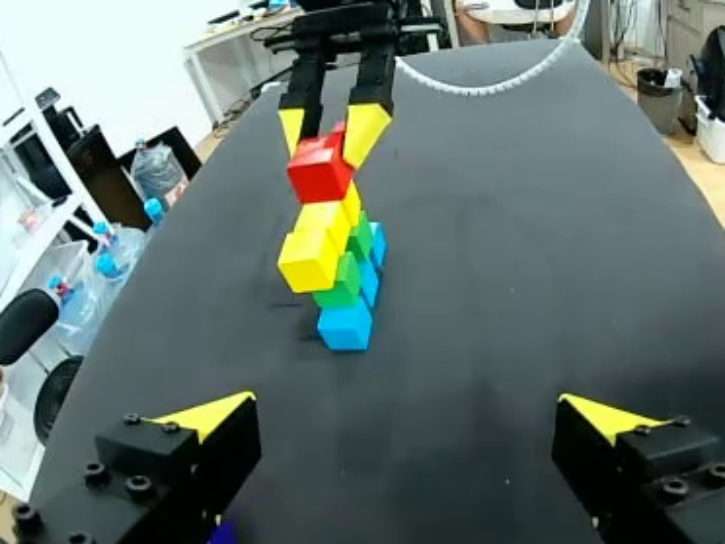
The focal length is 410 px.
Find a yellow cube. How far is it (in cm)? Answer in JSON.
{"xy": [310, 260], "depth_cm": 26.2}
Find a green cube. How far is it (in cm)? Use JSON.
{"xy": [343, 295], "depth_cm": 29.2}
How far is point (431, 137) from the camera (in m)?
0.521
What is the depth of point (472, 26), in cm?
223.2
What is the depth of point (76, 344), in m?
0.986
